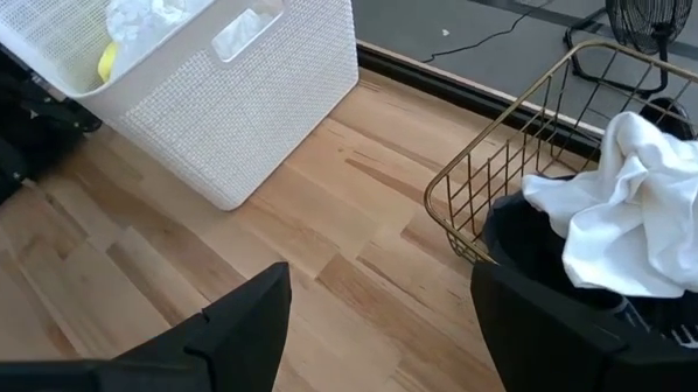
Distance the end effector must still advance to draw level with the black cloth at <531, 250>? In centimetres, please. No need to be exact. 19 cm.
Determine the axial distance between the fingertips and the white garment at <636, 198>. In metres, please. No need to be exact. 0.15 m.
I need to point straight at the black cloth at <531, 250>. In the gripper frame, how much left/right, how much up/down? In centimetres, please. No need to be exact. Right: 14 cm, down: 9 cm.
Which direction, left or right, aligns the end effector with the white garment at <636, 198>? Right.
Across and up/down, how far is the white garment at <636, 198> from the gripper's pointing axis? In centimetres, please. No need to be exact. Right: 18 cm, down: 3 cm.
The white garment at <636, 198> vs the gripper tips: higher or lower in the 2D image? Higher.
